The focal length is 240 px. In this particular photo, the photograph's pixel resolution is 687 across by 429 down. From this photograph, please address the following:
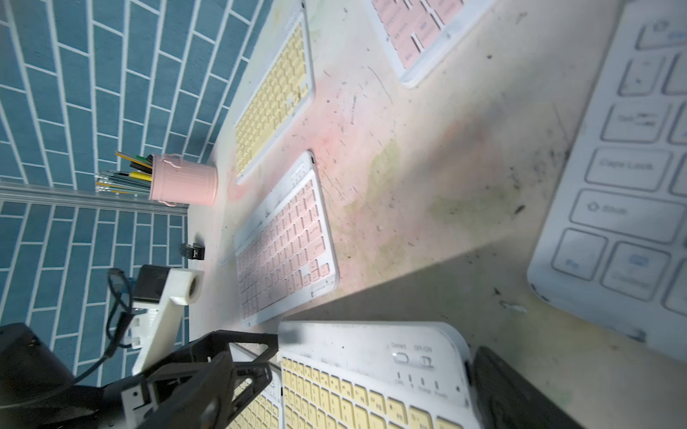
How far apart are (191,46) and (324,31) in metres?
0.334

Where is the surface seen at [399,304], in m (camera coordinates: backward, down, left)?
(-0.177, 0.056, -0.039)

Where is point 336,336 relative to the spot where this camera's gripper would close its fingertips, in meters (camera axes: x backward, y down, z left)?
(-0.087, 0.030, 0.008)

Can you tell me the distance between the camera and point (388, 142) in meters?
0.194

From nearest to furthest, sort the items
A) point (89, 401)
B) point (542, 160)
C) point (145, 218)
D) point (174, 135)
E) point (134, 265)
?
point (542, 160), point (89, 401), point (174, 135), point (134, 265), point (145, 218)

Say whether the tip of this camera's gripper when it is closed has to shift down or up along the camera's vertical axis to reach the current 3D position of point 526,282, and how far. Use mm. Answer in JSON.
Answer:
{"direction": "up", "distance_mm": 22}

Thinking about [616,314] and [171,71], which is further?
[171,71]

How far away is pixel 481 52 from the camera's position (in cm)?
14.7

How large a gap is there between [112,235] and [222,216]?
1.465 ft

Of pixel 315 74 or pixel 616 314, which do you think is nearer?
pixel 616 314

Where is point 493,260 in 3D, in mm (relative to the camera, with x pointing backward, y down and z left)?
(-134, 20, -82)

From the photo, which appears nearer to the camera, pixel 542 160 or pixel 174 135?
pixel 542 160

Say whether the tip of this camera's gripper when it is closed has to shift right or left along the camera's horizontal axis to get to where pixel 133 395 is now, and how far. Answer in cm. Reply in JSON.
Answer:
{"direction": "left", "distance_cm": 16.6}

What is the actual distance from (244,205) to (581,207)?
424 millimetres

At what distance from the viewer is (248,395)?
0.705 feet

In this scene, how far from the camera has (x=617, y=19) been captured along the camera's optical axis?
4.16 inches

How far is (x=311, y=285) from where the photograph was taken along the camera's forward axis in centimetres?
25.3

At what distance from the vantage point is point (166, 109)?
1.762 feet

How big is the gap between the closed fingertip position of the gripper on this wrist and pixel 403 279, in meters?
0.091

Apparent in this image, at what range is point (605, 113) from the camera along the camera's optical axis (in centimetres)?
10.6

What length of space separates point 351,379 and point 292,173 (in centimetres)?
21.5

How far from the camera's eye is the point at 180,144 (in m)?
0.624

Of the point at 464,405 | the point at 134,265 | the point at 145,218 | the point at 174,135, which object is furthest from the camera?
the point at 145,218

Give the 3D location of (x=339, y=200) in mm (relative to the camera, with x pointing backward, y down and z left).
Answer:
(-234, -20, 7)

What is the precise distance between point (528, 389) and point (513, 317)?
0.064m

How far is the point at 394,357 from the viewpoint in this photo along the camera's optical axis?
12.8cm

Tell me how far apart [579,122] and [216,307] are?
587mm
